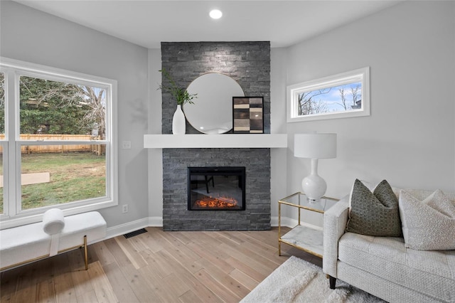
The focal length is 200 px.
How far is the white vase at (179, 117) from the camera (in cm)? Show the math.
Opposite edges: (179, 104), (179, 134)
Physical size ≈ 39.7 cm
Size in pixels = 134 - 104 = 30 px
Distance = focal length · physical size / size in pixels = 200 · 39.7 / 30 = 264.7 cm
